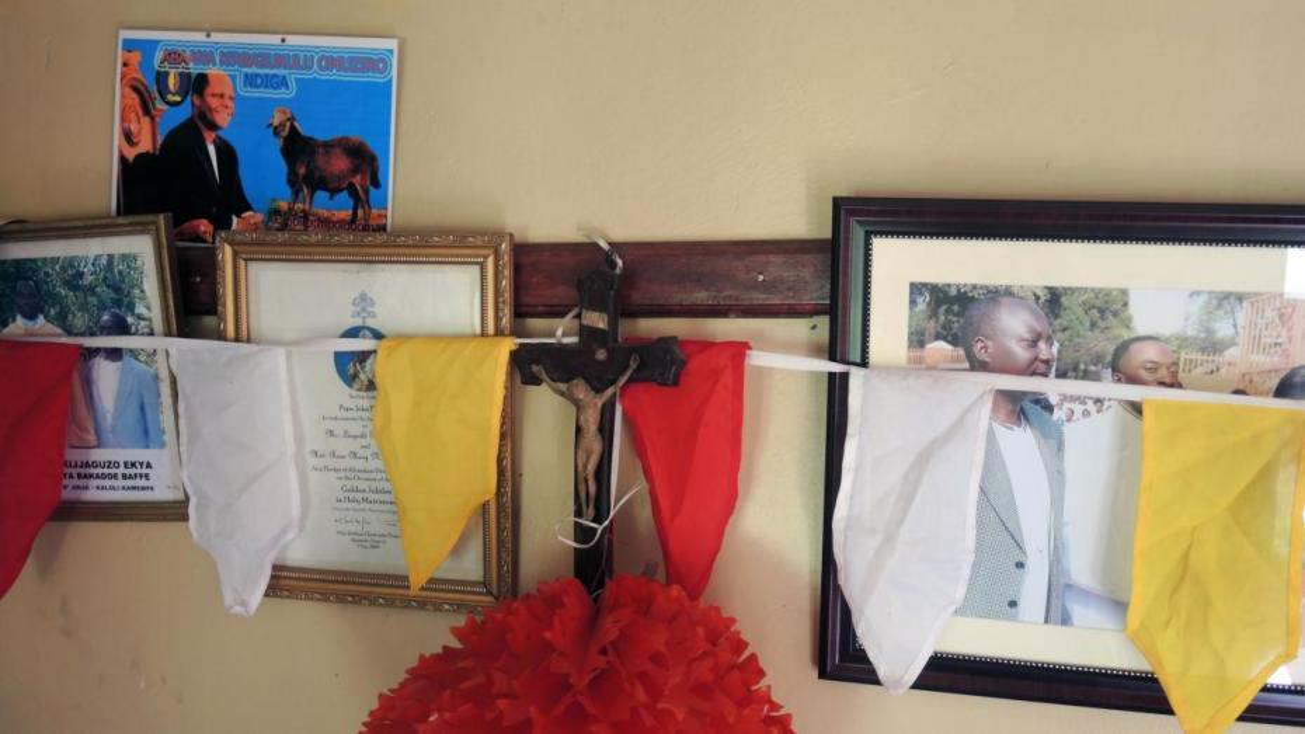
depth of the wooden crucifix
Measure in cm. Format: JSON
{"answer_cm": 103.8}
What distance is the white string @ [594, 525] from the camera at? Measure in cm. Format: JSON
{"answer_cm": 105.7}
Say how far the wooden plank @ [643, 279] is from the crucified jesus figurine @ [587, 425]. Measure in cm. Format: JSON
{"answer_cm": 17.9}
Quick one: depth of the wooden plank @ [643, 279]? Measure in cm. Format: JSON
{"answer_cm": 108.4}
